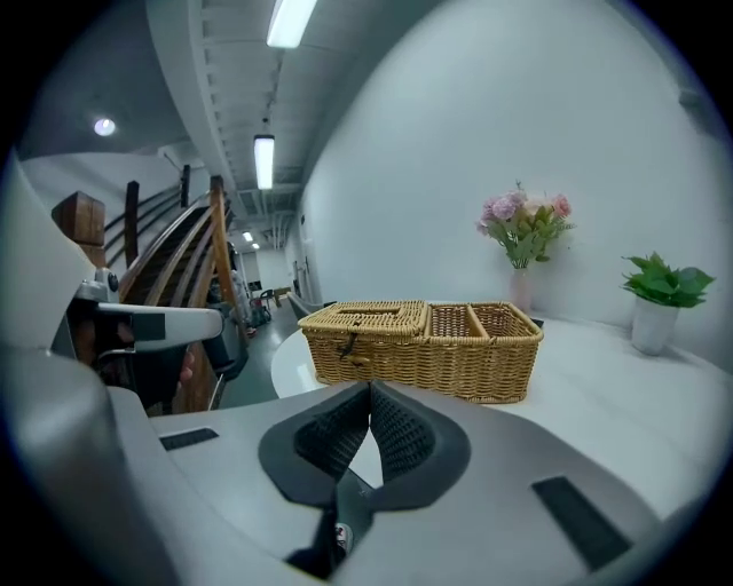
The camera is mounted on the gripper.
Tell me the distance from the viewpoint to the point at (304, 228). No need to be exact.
302 cm

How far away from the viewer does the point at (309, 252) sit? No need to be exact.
292 cm

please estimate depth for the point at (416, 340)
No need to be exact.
19 cm

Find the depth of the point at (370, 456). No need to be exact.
14 cm

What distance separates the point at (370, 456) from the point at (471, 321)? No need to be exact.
22 cm

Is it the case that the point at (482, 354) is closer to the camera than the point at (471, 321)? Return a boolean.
true

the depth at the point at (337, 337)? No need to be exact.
22 cm

